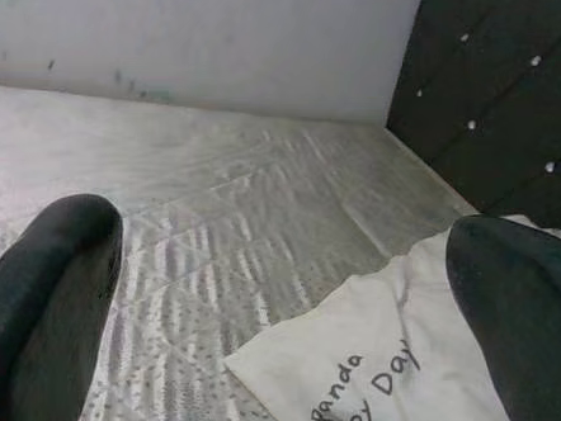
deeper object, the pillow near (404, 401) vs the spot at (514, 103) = the spot at (514, 103)
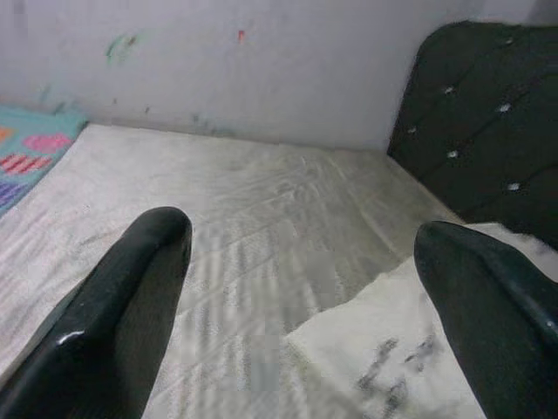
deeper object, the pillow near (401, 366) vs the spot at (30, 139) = the spot at (30, 139)
